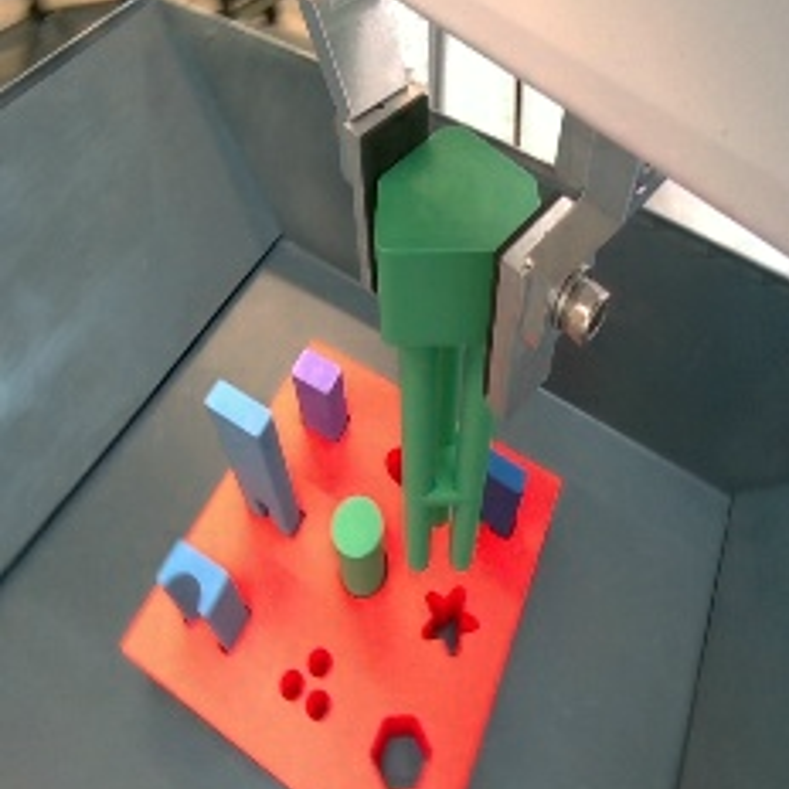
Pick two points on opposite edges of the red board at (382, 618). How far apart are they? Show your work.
Real span ≈ 23.1 cm
Edge pixels: (201, 515), (499, 685)
Apparent span = √((499 - 201)² + (685 - 515)²) = 343 px
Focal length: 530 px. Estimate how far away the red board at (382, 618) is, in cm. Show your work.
Distance from the camera = focal length · real span / apparent span = 530 · 23.1 / 343 = 35.7 cm
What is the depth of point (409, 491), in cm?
20.2
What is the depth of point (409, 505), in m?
0.208
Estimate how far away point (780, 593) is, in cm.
38.2
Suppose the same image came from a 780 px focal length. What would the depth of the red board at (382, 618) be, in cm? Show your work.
Distance from the camera = focal length · real span / apparent span = 780 · 23.1 / 343 = 52.5 cm
